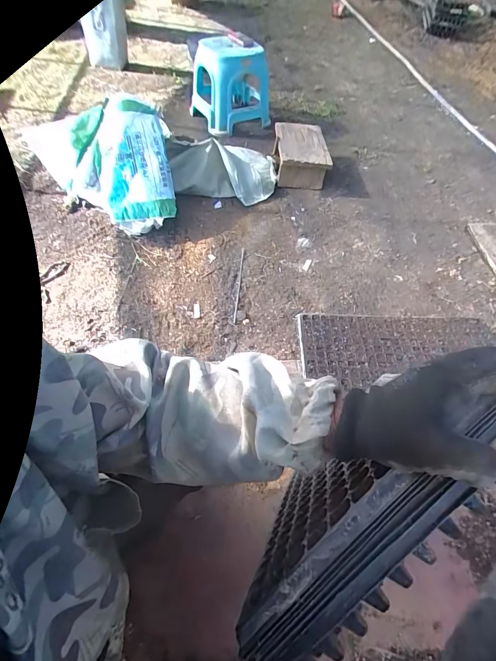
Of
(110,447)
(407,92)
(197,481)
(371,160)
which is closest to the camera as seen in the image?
(110,447)

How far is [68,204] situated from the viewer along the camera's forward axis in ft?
4.35

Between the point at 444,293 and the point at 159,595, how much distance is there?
1.13 m

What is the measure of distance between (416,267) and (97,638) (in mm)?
1247

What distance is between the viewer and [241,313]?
1056mm

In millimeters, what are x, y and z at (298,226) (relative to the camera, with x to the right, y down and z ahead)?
(194, -400, 1335)

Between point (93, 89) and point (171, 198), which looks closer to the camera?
point (171, 198)

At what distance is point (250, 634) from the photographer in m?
0.25

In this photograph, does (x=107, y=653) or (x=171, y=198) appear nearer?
(x=107, y=653)

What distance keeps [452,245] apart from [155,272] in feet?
3.56

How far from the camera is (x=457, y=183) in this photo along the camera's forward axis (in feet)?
5.14

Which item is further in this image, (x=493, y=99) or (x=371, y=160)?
(x=493, y=99)

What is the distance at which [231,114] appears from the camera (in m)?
1.71

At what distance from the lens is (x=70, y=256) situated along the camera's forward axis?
3.835 feet

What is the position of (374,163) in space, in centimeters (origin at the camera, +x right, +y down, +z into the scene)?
(60.6, -79.9, 165.5)

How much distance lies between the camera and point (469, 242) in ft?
4.25

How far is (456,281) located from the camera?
117.0cm

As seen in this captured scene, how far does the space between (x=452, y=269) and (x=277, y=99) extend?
1.42 meters

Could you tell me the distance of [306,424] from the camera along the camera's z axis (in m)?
0.26

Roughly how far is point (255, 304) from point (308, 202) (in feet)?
1.99

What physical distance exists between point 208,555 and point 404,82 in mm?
2560

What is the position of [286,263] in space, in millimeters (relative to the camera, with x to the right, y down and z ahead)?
(133, -230, 1198)

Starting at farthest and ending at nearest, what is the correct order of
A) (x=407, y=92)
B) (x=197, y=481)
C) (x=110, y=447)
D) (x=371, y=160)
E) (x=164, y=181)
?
1. (x=407, y=92)
2. (x=371, y=160)
3. (x=164, y=181)
4. (x=197, y=481)
5. (x=110, y=447)
